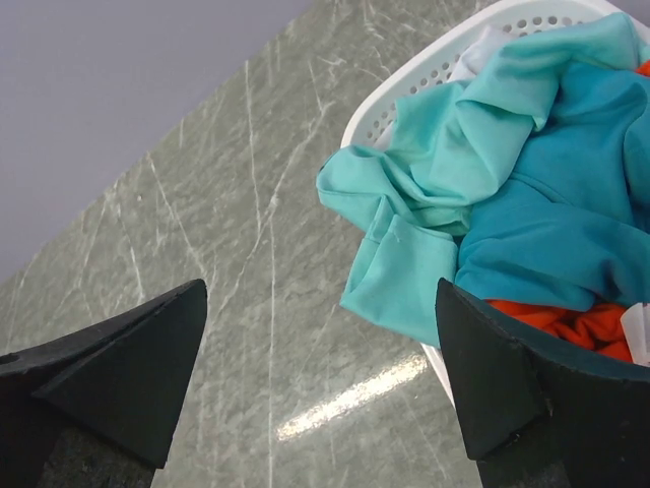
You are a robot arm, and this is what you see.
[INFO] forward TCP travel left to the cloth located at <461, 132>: 174mm
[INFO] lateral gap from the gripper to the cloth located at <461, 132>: right: 100mm
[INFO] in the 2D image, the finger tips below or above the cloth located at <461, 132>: below
